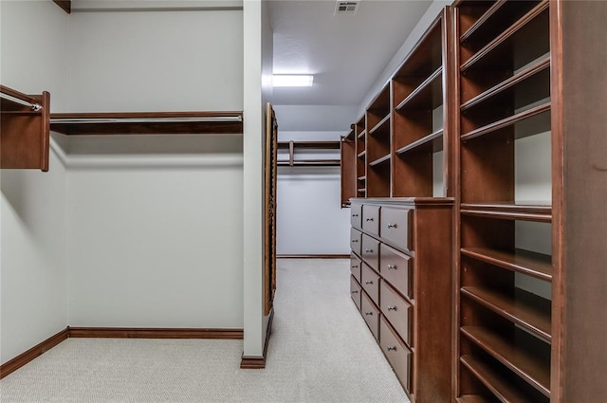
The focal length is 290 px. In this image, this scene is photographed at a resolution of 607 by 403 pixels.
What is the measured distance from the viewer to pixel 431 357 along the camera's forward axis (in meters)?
1.56

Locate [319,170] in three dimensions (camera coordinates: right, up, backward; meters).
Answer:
(0.29, 0.59, -5.47)

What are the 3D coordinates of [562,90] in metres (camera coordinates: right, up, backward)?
(0.86, 0.37, -0.96)

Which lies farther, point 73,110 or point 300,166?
point 300,166

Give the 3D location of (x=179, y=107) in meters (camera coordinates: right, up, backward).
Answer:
(-1.02, 0.77, -2.39)

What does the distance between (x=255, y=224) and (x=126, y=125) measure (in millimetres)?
1211

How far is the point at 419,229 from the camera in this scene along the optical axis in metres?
1.57

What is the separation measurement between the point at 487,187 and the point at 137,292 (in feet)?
8.59

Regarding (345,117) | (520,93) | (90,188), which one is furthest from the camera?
(345,117)

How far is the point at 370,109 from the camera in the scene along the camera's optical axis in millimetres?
3139

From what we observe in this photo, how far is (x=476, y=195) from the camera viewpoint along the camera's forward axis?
1511 millimetres

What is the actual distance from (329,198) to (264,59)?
11.6 ft

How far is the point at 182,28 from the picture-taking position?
238cm

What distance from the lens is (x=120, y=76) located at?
2.39m

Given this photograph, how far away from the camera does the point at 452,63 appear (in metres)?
1.52

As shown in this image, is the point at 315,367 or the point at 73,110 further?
the point at 73,110

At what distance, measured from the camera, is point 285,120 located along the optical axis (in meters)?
5.23

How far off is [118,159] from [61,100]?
24.2 inches

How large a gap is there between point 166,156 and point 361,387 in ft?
7.16

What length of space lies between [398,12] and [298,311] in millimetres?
2955

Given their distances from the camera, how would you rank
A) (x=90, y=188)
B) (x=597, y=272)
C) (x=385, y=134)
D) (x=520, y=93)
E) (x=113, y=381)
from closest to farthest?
(x=597, y=272) → (x=520, y=93) → (x=113, y=381) → (x=90, y=188) → (x=385, y=134)

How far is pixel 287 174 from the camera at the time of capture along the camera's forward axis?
5.45 meters

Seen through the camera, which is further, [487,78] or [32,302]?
[32,302]
